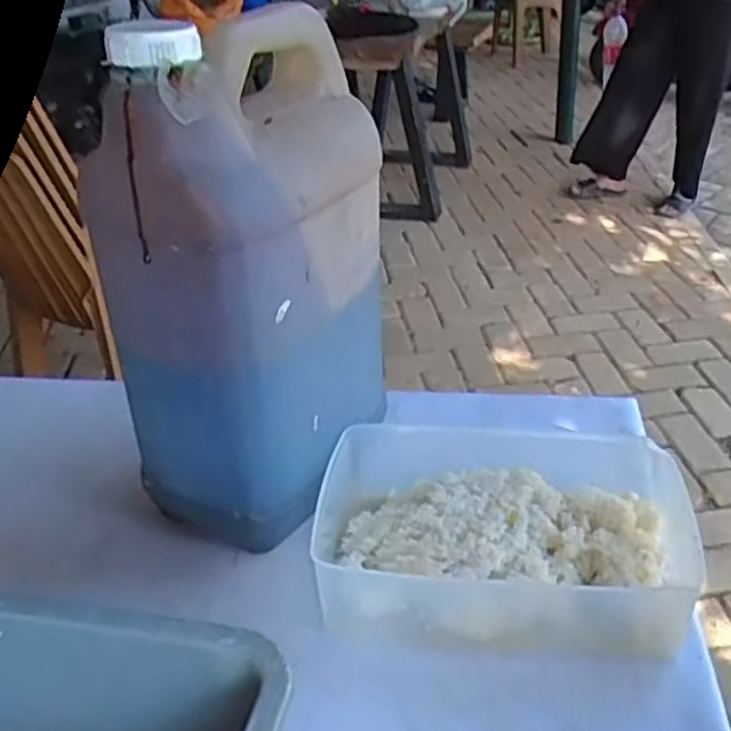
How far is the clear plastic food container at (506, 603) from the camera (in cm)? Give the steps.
Opposite edges: (310, 537), (705, 562)
Real size ≈ 25.6 cm
Apparent size = √((705 − 310)² + (562 − 537)²) = 396 px
Focal length ≈ 790 px
Depth = focal length × real size / apparent size = 790 × 25.6 / 396 = 51.1 cm
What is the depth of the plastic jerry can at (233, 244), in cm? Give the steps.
Opposite edges: (205, 39), (309, 513)
Real size ≈ 30.7 cm
Apparent size = √((309 − 205)² + (513 − 39)²) = 485 px
Depth = focal length × real size / apparent size = 790 × 30.7 / 485 = 50.0 cm
